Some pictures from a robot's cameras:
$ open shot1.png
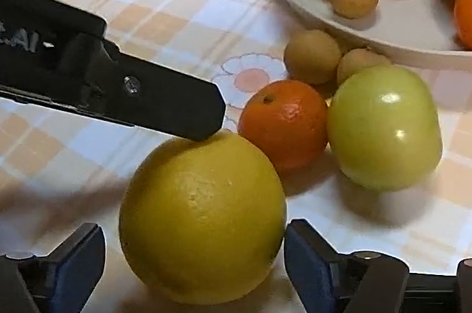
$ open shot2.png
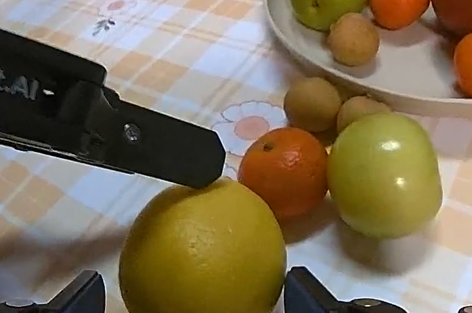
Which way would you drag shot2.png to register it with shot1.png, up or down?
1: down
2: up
2
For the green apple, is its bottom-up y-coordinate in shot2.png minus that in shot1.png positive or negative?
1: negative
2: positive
1
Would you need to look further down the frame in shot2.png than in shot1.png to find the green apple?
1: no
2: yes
2
